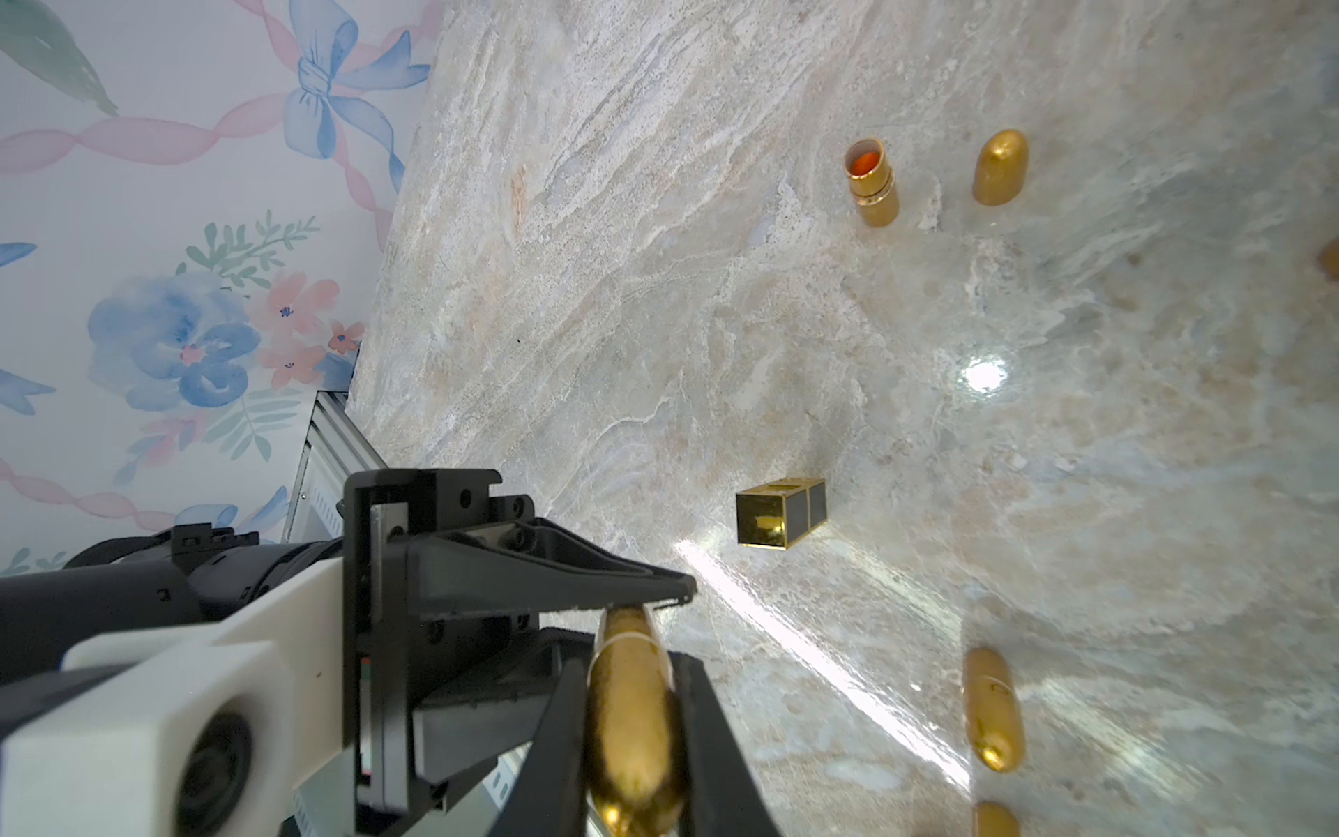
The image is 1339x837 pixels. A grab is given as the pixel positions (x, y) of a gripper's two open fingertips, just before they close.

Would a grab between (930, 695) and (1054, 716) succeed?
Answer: Yes

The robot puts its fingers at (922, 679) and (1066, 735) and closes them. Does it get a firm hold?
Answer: Yes

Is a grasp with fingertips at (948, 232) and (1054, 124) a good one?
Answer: Yes

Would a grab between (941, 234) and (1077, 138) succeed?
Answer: Yes

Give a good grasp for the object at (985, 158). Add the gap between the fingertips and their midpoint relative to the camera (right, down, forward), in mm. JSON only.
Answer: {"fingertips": [[948, 186], [1054, 176]], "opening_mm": 39, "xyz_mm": [164, -102, 214]}

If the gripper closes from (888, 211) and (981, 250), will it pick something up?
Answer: No

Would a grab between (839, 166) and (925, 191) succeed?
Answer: Yes

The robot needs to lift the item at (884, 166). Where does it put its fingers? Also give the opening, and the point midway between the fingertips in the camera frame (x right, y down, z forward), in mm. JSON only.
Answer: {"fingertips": [[831, 213], [918, 165]], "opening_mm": 40, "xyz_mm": [113, -103, 226]}

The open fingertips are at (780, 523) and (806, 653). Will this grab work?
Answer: No

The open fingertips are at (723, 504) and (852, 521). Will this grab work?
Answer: Yes

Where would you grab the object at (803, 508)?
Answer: [[732, 497], [840, 525]]

